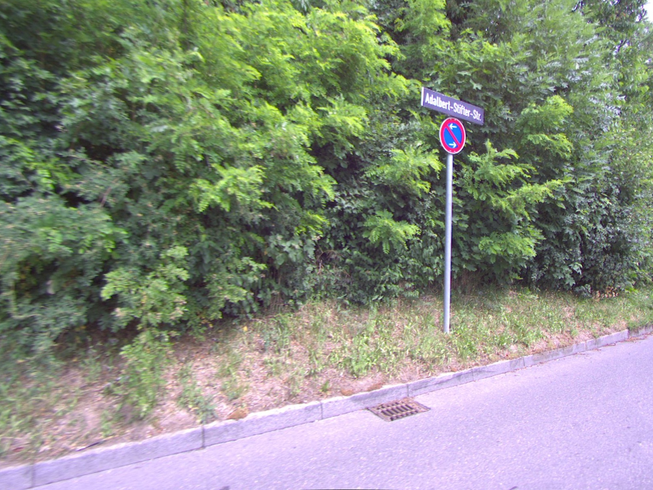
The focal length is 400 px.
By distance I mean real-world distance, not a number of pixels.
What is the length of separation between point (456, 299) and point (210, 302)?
144 inches

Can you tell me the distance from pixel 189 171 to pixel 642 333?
7840 mm

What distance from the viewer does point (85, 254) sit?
287 cm

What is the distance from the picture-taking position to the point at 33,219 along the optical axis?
8.98ft

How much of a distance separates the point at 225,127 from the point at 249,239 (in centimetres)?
120

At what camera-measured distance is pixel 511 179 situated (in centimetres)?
597

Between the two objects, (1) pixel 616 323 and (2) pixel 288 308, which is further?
(1) pixel 616 323

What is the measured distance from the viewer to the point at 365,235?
508 cm

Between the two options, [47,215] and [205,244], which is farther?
[205,244]

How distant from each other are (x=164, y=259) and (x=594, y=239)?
6.99 metres

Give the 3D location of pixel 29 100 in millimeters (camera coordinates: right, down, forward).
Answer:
(-2269, -1062, 3235)

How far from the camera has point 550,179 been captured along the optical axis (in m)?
6.10

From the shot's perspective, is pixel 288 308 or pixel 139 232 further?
pixel 288 308

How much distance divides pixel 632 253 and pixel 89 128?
9.20 m

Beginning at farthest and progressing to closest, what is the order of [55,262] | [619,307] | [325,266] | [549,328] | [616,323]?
[619,307], [616,323], [549,328], [325,266], [55,262]

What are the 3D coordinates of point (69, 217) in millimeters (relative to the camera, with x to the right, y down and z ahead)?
(-1840, -191, 3015)

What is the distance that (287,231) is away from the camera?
4.62m

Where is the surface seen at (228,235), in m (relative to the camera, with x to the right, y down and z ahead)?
(-0.94, -0.09, 3.96)

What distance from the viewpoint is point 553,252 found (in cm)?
669

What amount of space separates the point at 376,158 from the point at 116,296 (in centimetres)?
324

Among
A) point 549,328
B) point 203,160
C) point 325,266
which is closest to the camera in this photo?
point 203,160

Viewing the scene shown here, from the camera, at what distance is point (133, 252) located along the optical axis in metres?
3.35

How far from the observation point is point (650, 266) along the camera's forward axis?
868 centimetres
